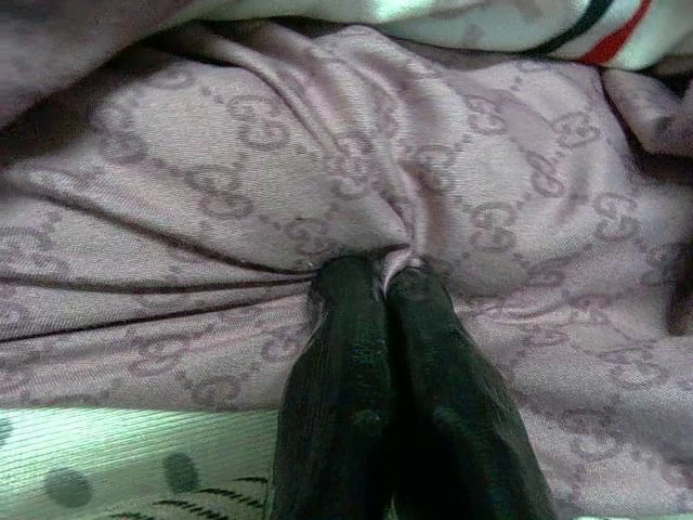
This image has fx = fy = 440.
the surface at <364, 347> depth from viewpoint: 6.6 cm
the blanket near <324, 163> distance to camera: 8.6 cm
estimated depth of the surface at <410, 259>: 9.5 cm
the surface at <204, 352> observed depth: 9.0 cm
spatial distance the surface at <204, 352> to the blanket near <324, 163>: 4.5 cm
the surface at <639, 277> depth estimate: 10.0 cm
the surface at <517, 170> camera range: 9.5 cm
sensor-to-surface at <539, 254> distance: 9.4 cm
